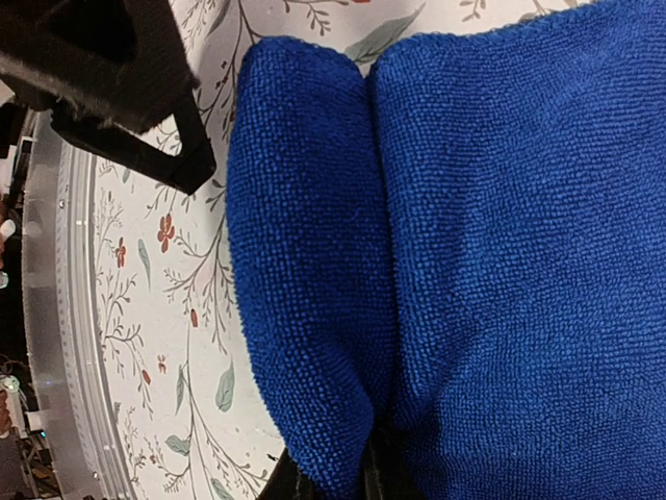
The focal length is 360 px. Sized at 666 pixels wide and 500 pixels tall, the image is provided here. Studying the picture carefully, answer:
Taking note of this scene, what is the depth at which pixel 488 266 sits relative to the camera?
0.074 m

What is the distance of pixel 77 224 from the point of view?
0.863ft

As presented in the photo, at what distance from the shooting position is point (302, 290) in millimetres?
66

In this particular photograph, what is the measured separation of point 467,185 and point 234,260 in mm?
54

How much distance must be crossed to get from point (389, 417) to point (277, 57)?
0.293 feet

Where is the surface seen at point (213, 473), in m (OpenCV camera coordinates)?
(-0.059, 0.110, 0.142)

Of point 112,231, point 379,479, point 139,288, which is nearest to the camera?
point 379,479

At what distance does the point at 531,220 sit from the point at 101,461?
381 millimetres

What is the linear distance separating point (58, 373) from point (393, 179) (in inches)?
18.10

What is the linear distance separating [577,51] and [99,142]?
0.505 ft

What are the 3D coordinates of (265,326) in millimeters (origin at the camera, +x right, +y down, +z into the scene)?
(-13, 15, 67)

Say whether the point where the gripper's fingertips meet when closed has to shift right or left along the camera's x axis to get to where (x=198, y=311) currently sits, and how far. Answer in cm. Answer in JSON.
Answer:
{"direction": "left", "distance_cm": 6.1}

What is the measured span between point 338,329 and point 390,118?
0.050m

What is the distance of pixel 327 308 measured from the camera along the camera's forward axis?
0.068 meters

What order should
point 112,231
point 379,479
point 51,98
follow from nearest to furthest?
point 379,479
point 51,98
point 112,231

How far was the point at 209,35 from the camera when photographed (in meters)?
0.157

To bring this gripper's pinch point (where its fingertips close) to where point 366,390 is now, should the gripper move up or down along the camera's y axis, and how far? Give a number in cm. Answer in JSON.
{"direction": "up", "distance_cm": 2.1}

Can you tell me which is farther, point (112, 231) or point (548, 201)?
point (112, 231)

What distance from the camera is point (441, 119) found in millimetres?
75

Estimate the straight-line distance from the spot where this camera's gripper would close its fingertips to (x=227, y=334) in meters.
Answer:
0.063

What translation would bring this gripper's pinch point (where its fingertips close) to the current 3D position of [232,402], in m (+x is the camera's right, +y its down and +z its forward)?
(-0.043, 0.012, 0.040)

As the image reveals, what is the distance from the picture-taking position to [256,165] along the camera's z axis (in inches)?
2.71

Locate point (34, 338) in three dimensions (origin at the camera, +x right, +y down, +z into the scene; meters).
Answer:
(-0.498, 0.150, 0.431)

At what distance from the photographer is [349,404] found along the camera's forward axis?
0.066m

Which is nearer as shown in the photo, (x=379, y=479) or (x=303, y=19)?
(x=379, y=479)

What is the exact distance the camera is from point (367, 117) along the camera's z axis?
3.33 inches

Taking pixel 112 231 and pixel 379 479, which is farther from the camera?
pixel 112 231
